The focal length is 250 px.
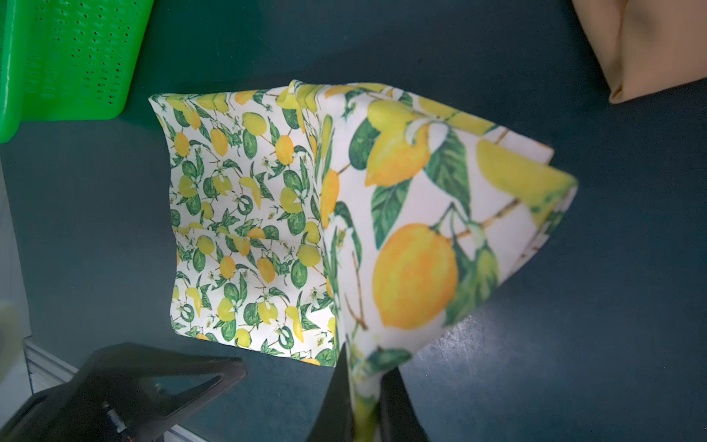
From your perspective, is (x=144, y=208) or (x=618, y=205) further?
(x=144, y=208)

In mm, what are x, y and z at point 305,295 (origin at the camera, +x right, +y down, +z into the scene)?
(-50, 68, 224)

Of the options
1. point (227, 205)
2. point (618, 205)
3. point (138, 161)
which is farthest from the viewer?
point (138, 161)

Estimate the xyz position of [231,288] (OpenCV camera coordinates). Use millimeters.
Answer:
(-131, 70, 251)

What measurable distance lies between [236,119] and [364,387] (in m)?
0.223

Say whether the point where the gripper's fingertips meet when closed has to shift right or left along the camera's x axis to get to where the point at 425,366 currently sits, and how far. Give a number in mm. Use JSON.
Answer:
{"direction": "right", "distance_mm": 55}

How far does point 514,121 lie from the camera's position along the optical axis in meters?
0.163

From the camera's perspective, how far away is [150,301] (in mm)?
334

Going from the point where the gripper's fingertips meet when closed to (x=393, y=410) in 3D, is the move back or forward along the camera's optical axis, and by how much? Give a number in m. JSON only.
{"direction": "back", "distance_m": 0.036}

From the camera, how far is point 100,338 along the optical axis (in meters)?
0.396

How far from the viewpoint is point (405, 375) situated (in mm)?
214

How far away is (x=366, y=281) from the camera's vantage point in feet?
0.225

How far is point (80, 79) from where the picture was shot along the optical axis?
0.234 metres

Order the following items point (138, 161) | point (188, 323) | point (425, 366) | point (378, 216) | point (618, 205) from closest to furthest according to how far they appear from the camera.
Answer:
point (378, 216) → point (618, 205) → point (425, 366) → point (188, 323) → point (138, 161)

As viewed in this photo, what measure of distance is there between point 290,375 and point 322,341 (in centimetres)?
7.8

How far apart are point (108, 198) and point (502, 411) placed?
1.660 ft

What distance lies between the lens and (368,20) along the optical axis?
0.618ft

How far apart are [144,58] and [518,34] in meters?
0.369

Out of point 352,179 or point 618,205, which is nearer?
point 352,179

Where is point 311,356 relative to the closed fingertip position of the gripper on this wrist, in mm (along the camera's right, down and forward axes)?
(-44, 71, 132)

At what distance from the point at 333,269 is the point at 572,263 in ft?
0.551

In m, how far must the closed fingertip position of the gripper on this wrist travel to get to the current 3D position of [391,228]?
0.055

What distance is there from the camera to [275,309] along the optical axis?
0.235m

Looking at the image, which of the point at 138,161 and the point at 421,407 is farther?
the point at 138,161

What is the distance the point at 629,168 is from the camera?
0.479ft

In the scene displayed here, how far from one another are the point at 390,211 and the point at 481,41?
160 mm

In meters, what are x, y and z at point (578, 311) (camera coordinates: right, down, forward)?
(0.144, 0.060, 0.164)
